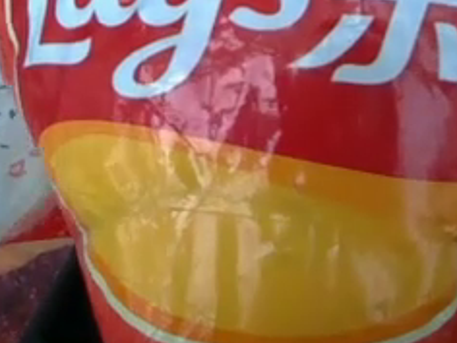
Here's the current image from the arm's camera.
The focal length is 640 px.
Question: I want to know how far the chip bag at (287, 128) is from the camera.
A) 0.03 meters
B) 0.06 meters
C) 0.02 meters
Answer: B

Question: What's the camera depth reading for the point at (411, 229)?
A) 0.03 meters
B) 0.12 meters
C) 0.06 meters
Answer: C

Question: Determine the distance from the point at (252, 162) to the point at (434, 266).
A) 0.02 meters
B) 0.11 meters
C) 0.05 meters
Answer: A

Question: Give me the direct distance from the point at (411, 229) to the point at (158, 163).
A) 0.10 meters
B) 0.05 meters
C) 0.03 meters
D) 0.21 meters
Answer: C

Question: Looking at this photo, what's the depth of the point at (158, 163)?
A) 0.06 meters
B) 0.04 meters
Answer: A

